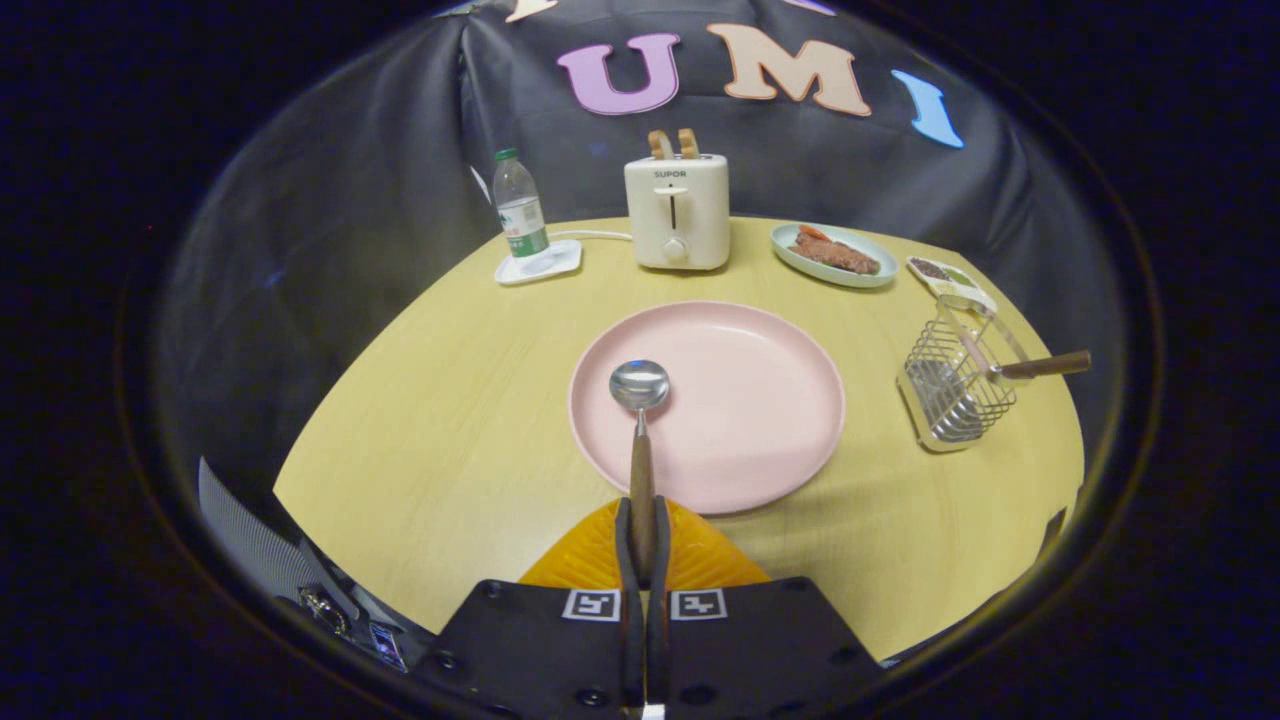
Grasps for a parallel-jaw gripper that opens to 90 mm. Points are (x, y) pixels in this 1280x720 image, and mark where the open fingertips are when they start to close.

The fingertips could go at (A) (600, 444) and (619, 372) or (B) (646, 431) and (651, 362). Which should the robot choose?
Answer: B

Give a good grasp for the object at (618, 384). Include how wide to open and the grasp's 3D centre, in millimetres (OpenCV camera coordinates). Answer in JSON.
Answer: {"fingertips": [[600, 401], [682, 386]], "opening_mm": 68, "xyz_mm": [-5, 19, 263]}

